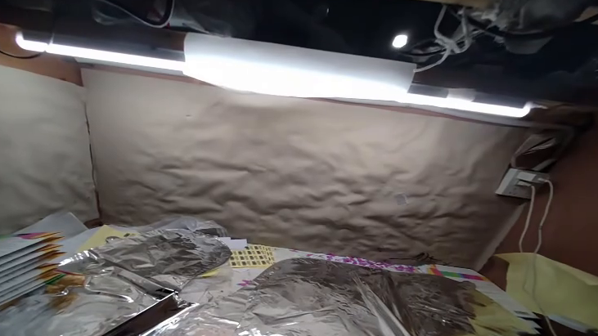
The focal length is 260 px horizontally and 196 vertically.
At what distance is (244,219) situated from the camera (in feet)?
2.40

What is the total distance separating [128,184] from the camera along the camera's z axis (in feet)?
2.40

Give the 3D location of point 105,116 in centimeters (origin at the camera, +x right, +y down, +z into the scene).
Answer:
(-50.2, -17.0, 70.7)

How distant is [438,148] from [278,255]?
0.56 m

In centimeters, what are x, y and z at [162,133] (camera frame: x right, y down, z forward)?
(-35.4, -11.0, 69.8)

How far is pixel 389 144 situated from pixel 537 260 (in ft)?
1.55

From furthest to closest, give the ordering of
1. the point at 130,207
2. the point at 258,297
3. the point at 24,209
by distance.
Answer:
the point at 130,207, the point at 24,209, the point at 258,297

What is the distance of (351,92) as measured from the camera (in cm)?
50.6

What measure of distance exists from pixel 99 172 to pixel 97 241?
0.919ft

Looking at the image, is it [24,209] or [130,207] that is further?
[130,207]

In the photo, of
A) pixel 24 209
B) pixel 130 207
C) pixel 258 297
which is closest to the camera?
pixel 258 297

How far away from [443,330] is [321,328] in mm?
265

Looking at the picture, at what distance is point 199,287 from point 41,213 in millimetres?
445

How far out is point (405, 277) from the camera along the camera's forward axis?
2.183ft

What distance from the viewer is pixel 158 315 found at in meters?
0.37

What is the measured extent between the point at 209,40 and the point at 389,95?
12.22 inches

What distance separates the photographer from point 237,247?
70.2 centimetres

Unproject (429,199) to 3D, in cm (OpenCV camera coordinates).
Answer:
(35.8, 11.9, 71.1)

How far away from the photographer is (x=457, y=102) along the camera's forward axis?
1.569ft

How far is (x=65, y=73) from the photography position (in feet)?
2.03

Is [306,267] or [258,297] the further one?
[306,267]

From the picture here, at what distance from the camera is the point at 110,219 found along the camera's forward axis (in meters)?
0.75

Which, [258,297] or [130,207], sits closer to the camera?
[258,297]
